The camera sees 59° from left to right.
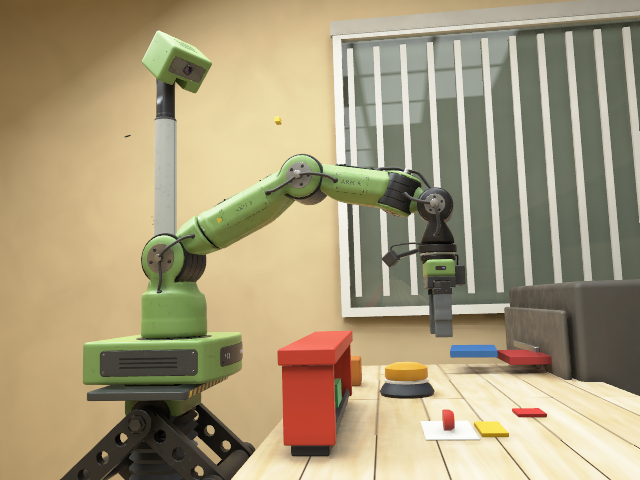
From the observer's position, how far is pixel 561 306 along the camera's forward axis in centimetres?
166.2

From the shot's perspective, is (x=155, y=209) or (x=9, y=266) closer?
(x=155, y=209)

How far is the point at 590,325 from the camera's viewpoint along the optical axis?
1.526m

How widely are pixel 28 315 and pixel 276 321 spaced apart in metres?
1.243

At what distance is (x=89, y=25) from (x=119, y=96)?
42.4 cm

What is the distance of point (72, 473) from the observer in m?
1.024

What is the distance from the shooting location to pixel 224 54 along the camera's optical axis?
2814 millimetres

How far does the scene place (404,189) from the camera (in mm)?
1031

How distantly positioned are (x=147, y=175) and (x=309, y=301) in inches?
40.11

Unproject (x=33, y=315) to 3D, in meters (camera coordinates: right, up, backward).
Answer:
(-1.413, -0.372, -2.787)

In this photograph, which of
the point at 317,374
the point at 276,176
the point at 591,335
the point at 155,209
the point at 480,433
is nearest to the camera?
the point at 317,374

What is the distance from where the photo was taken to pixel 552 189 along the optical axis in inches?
98.62

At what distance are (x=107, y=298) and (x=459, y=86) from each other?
6.411ft

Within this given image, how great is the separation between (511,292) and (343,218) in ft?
2.617

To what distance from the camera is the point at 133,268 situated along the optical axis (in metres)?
2.753

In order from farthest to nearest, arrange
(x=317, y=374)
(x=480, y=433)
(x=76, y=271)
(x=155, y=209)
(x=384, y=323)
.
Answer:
(x=76, y=271) → (x=384, y=323) → (x=155, y=209) → (x=480, y=433) → (x=317, y=374)

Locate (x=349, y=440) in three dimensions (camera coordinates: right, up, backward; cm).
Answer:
(5.0, -34.1, -96.2)

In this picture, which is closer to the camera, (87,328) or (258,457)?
(258,457)

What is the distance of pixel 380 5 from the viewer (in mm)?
2749

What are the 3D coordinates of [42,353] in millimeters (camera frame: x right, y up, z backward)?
(-1356, -555, -2761)

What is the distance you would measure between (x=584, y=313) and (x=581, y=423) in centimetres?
56.5

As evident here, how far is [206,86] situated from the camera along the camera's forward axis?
2.807 meters

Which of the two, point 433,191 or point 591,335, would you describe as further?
point 591,335
